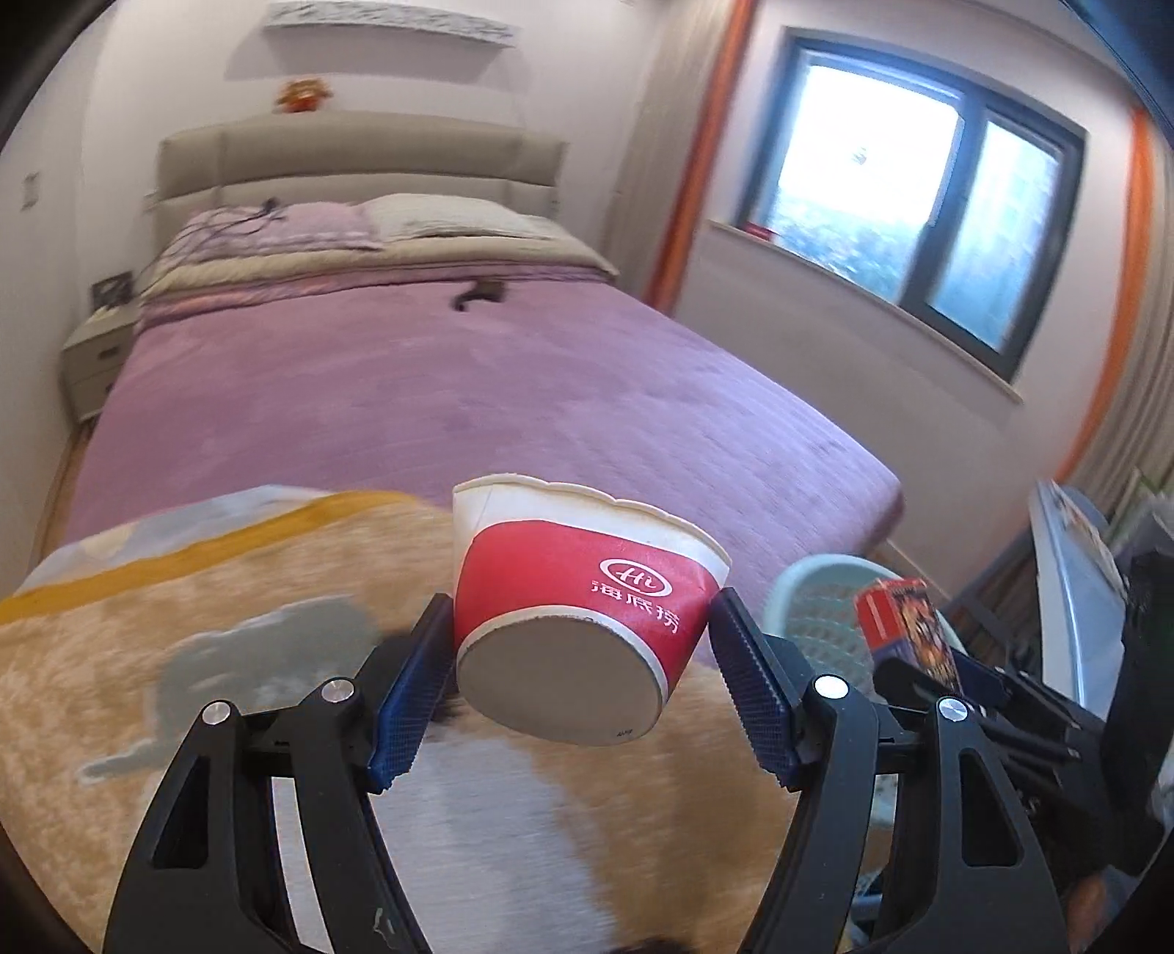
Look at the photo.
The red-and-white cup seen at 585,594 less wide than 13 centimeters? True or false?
True.

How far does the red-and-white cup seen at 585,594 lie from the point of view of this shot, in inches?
3.7 inches.

